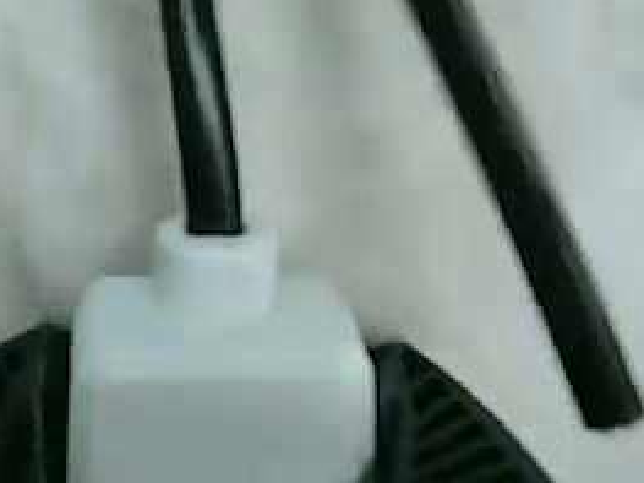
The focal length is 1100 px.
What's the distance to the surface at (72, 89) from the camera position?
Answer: About 12.6 cm.
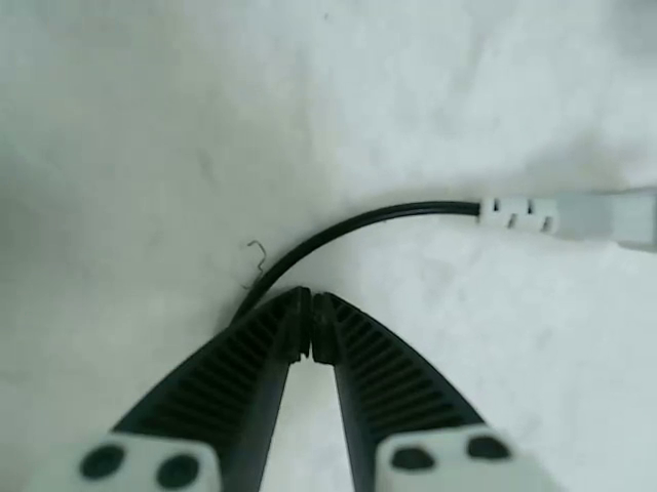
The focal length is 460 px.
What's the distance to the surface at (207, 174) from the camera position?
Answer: About 11.6 cm.
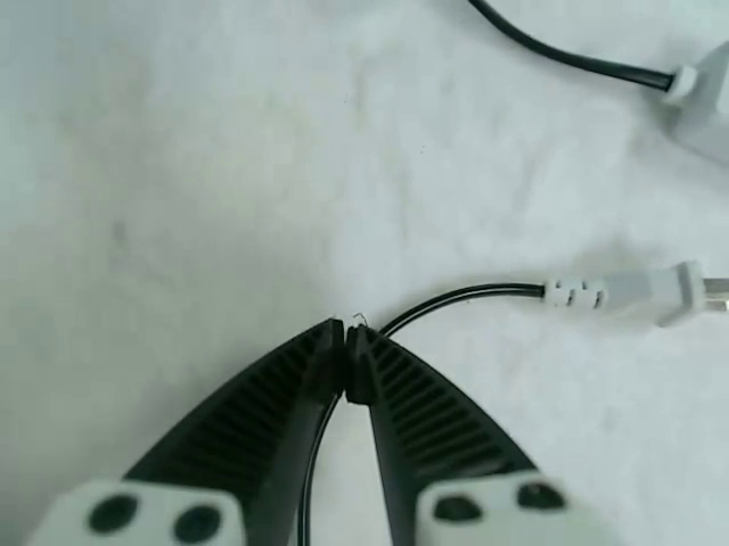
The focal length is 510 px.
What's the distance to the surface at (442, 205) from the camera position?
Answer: About 15.8 cm.
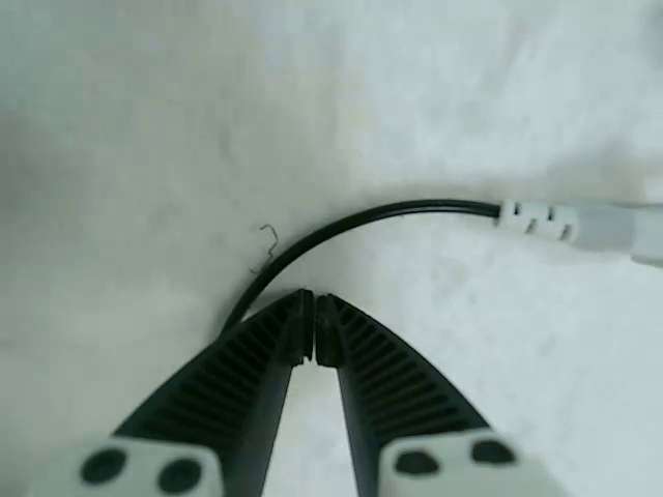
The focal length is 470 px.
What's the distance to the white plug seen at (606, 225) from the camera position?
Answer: About 10.2 cm.
